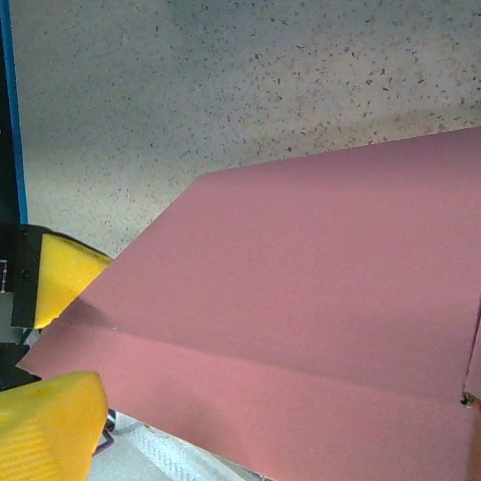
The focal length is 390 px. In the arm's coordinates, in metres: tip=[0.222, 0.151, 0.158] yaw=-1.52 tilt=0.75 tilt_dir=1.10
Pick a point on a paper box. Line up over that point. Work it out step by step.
Paper box: pixel (302, 321)
Where the gripper would land: (321, 376)
Error right in the picture ~ -0.016 m
Error up in the picture ~ 0.009 m
Picture right, in the arm's axes = (cos(yaw), sin(yaw)) = (cos(-1.52), sin(-1.52)) = (0.051, -0.999)
Picture up, in the arm's axes = (-sin(yaw), cos(yaw)) = (0.999, 0.051)
Move = error right * picture right + error up * picture up = -0.016 * (0.051, -0.999) + 0.009 * (0.999, 0.051) = (0.008, 0.016) m
Target = tip + move = (0.222, 0.151) + (0.008, 0.016) = (0.230, 0.167) m
Distance to move = sqrt(0.008**2 + 0.016**2) = 0.018 m
Lined up to begin with (within 0.02 m)? 0.018 < 0.02, so yes
